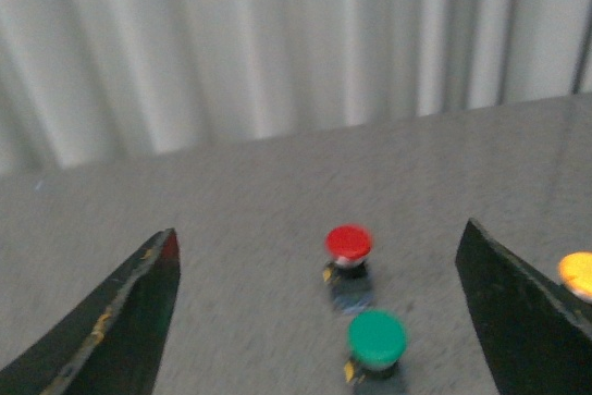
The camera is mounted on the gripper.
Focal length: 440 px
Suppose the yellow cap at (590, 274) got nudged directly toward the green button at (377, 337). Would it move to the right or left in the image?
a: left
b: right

a: left

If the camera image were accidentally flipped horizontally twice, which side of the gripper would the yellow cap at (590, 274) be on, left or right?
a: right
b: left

a: right

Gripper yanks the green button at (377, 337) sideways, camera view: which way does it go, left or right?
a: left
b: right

a: left

